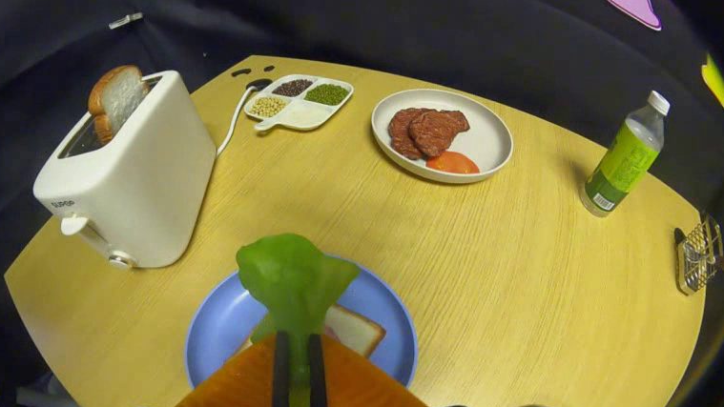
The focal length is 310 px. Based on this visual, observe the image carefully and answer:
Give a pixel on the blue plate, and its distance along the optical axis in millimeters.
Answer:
(219, 325), 248 millimeters

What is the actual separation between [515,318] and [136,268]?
43.2 centimetres

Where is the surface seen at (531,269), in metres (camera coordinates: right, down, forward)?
(0.194, 0.079, 0.308)

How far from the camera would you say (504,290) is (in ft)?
0.97

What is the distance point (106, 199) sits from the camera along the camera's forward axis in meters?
0.20

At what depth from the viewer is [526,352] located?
24.7cm

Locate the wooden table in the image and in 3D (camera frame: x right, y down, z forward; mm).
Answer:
(525, 272), at (184, 82, 307)

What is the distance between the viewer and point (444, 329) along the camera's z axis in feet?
0.89

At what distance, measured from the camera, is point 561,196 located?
14.74 inches

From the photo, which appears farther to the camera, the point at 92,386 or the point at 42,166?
the point at 42,166

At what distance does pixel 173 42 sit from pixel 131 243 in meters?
0.87

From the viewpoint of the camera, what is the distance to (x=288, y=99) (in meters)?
0.49

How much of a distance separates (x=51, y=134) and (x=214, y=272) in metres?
0.77

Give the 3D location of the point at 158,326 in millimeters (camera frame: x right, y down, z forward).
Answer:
(-208, 150, 254)

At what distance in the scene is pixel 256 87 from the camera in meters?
0.56

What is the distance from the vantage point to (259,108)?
48.4 centimetres

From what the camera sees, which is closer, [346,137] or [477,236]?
[477,236]

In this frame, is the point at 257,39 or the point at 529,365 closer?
the point at 529,365

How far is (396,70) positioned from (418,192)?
394mm
